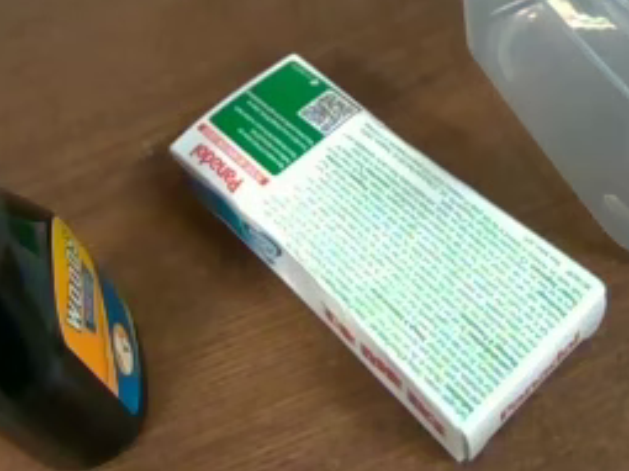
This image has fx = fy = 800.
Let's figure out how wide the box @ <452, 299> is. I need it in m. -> 0.051 m.
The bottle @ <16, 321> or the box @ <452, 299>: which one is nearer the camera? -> The bottle.
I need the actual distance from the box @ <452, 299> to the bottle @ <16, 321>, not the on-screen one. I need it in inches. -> 3.9 in.
